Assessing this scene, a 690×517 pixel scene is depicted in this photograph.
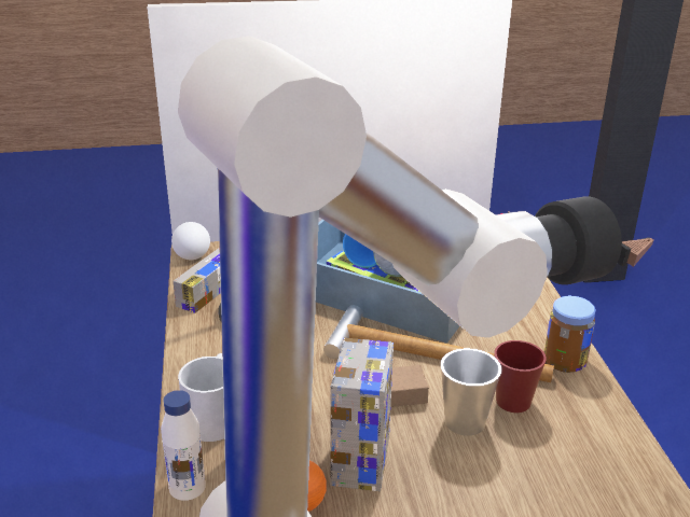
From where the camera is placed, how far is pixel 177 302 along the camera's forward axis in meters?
1.361

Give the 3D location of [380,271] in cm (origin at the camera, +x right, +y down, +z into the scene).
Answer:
(5.8, 2.2, 138.5)

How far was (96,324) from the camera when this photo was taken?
8.430 feet

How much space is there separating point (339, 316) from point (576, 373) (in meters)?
0.378

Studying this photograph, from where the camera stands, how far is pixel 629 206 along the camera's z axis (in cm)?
266.5

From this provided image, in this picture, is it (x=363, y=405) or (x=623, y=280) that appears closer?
(x=363, y=405)

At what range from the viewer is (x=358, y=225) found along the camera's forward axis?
65.2 cm

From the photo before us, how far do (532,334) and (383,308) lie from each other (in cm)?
23.7

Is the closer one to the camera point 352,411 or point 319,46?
point 352,411

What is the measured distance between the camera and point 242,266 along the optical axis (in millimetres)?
625

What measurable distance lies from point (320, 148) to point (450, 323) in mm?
747

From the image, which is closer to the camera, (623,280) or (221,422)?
(221,422)

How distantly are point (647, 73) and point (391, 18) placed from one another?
119.0cm

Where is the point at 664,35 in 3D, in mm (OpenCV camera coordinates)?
(915, -641, 2387)

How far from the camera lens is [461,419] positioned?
1.093m

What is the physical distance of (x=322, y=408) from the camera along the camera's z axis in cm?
115.5

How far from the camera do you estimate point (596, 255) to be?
799 millimetres
